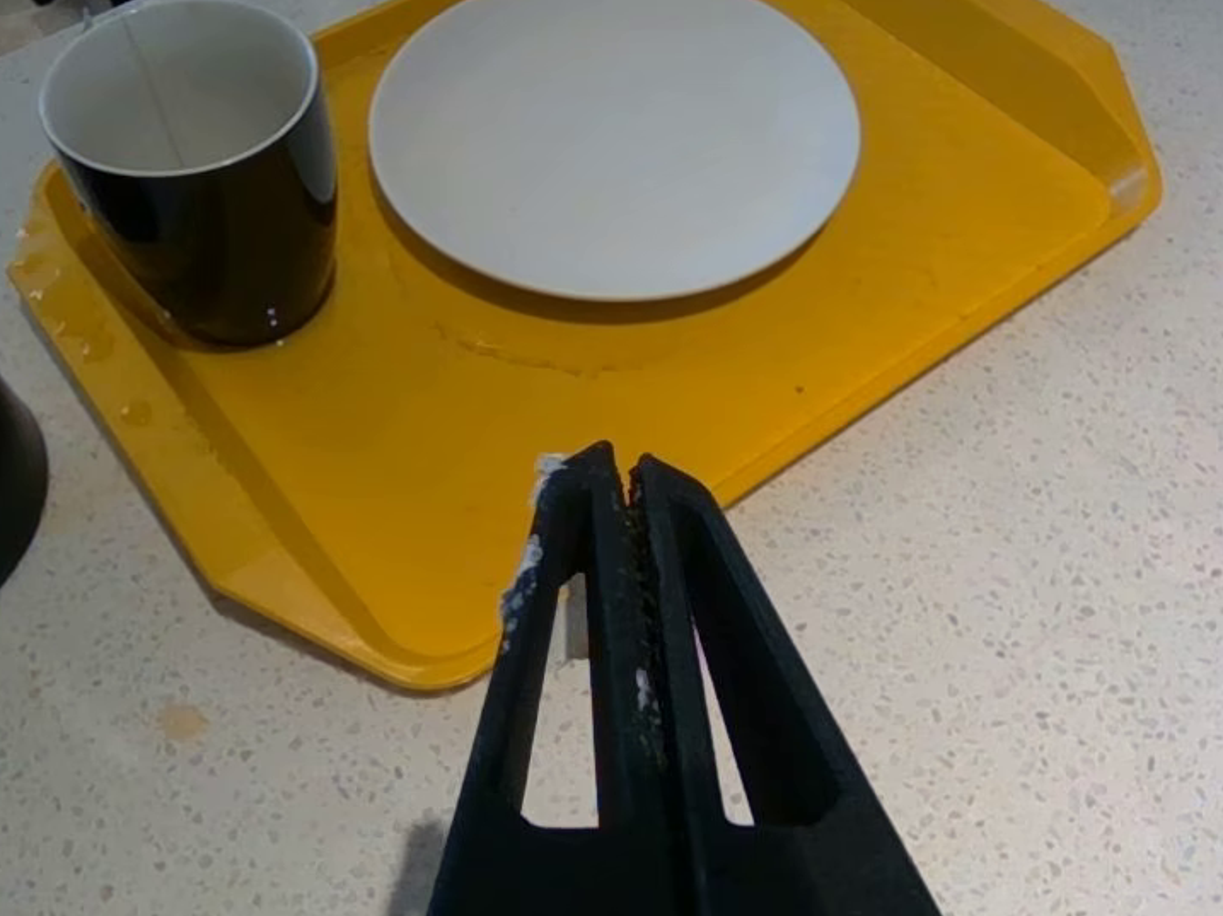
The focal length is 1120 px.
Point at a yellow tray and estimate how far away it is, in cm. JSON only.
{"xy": [335, 449], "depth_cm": 40.0}
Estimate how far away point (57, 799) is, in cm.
33.6
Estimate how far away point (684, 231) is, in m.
0.438
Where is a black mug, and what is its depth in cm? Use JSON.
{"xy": [183, 113], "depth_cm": 40.5}
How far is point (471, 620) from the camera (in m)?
0.364
